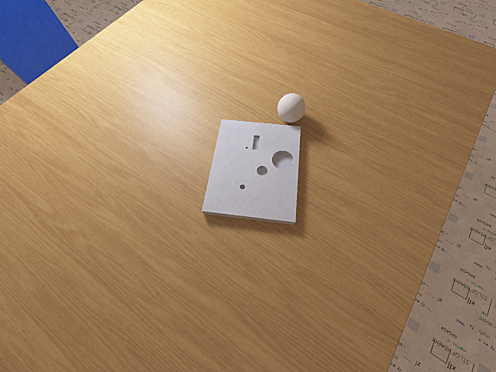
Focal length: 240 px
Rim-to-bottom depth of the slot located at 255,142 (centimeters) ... 0.7 cm
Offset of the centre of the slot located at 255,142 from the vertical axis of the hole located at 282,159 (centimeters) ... 6.5 cm
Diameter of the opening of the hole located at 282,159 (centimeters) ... 4.2 cm
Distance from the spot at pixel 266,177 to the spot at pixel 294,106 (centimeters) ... 14.9 cm
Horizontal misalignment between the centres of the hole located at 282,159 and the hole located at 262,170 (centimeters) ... 4.6 cm
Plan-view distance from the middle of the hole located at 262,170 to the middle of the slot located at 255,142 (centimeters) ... 6.4 cm
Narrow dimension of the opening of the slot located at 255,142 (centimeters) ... 1.1 cm
